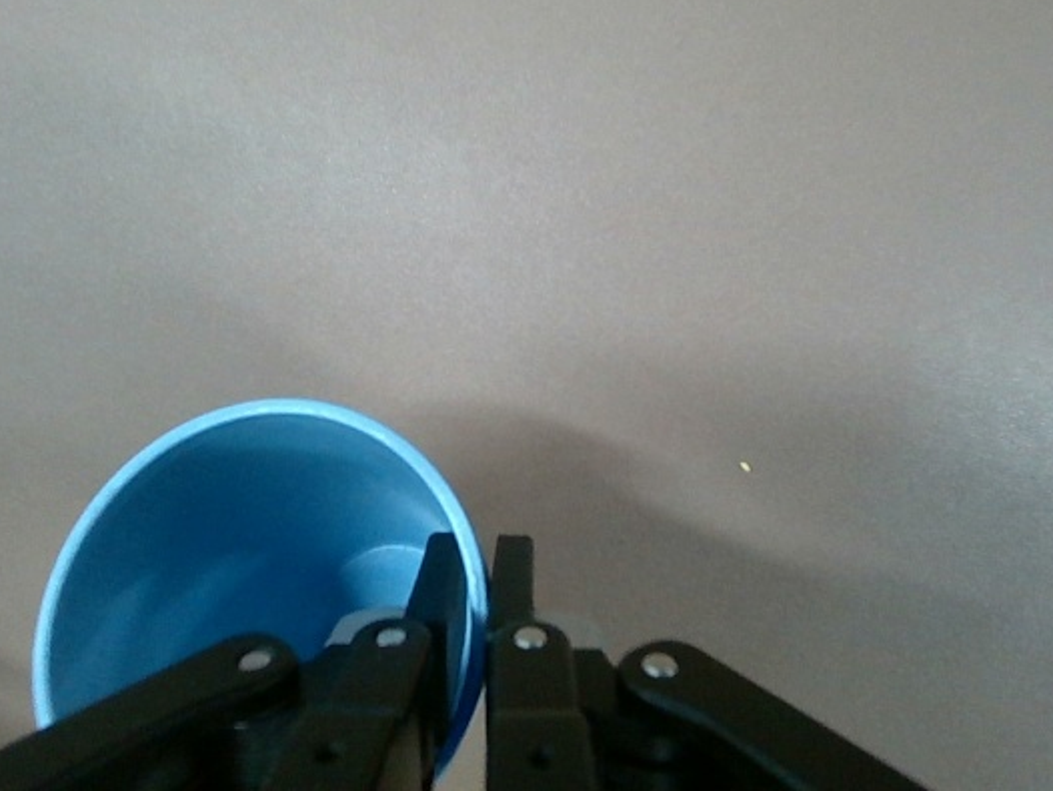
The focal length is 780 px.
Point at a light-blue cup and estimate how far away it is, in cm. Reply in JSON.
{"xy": [279, 519], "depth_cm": 18.9}
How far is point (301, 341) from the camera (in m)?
0.259
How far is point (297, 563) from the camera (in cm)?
20.4
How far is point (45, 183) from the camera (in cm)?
26.9
